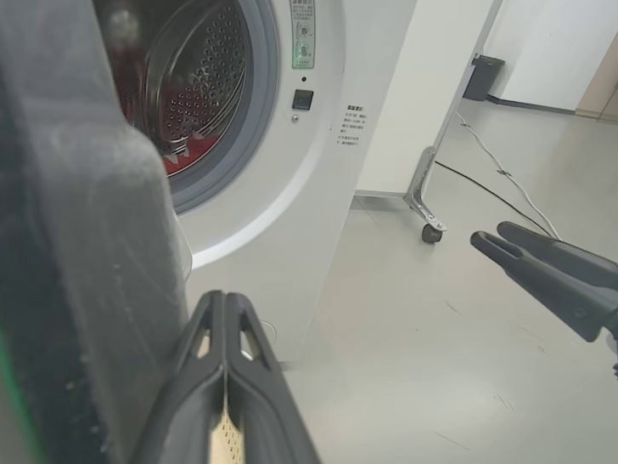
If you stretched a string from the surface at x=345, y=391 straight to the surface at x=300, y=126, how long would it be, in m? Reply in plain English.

A string stretched from the surface at x=345, y=391 to the surface at x=300, y=126 would measure 0.469 m.

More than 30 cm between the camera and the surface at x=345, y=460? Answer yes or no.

yes

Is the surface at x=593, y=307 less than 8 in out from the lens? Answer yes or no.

no

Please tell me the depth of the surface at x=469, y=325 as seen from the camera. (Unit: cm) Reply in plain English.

The distance from the camera to the surface at x=469, y=325 is 98.7 cm.

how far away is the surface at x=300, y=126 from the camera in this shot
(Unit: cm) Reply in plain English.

Along the camera's viewing axis, the surface at x=300, y=126 is 48.0 cm out.

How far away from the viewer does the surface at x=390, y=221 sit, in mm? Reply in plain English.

The distance from the camera to the surface at x=390, y=221 is 1342 mm.

